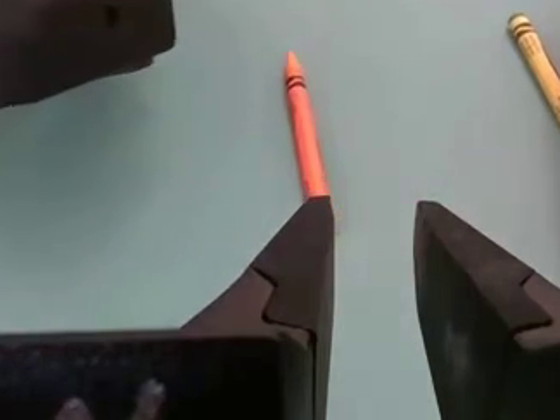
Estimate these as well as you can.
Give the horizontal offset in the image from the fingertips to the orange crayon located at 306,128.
Left by 1.8 cm.
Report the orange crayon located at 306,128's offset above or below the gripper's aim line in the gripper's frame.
Down by 2.3 cm.
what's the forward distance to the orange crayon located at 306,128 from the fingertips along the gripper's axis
Approximately 11.6 cm.
